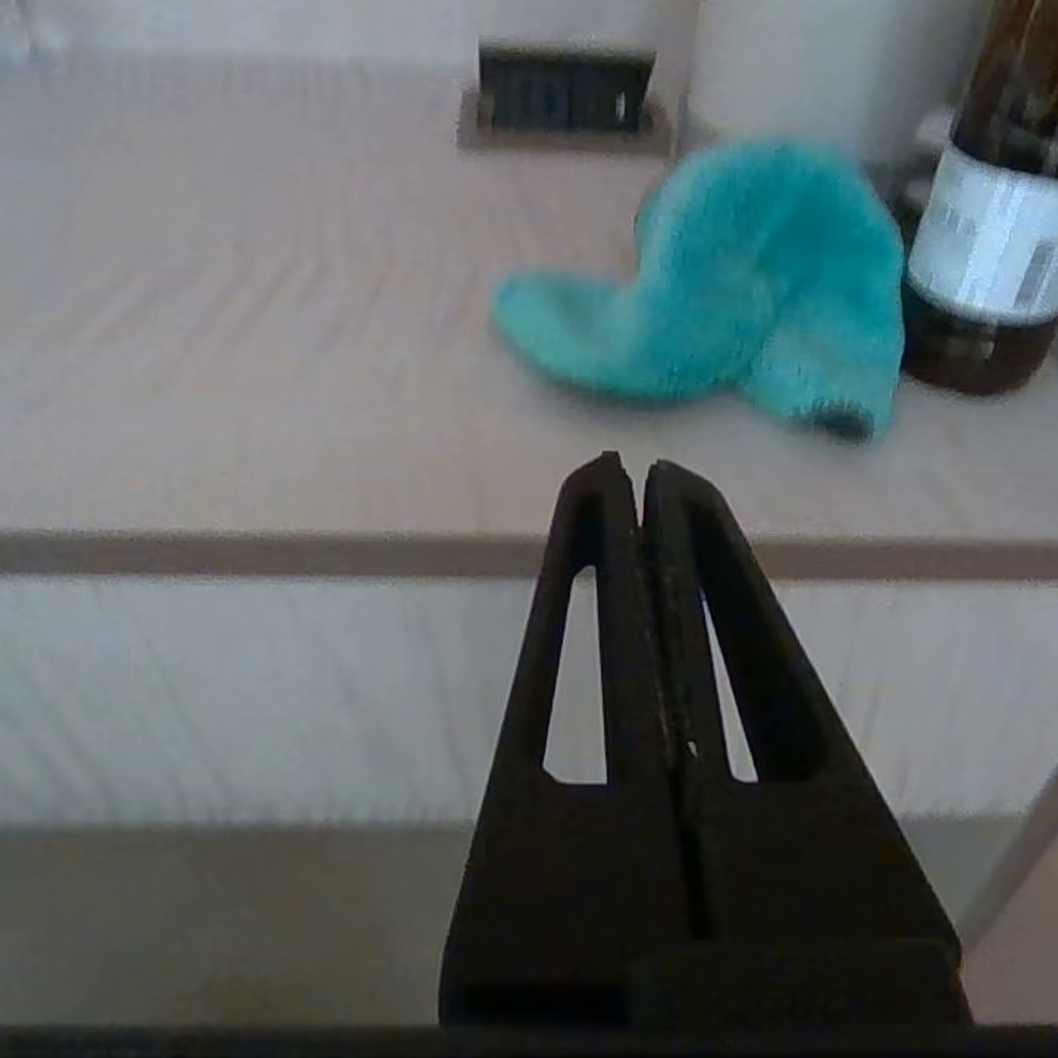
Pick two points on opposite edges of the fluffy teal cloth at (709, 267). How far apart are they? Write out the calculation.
Physical size ≈ 10.1 cm
Endpoints: (686, 398), (732, 145)
Size in pixels = √((732 − 686)² + (398 − 145)²) = 257 px
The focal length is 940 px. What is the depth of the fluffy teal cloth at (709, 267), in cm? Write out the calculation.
Depth = focal length × physical size / size in pixels = 940 × 10.1 / 257 = 36.9 cm
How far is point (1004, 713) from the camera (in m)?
0.38
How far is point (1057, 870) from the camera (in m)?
0.45
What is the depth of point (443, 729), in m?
0.37
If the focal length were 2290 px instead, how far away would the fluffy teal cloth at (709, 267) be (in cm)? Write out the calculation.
Depth = focal length × physical size / size in pixels = 2290 × 10.1 / 257 = 90.0 cm
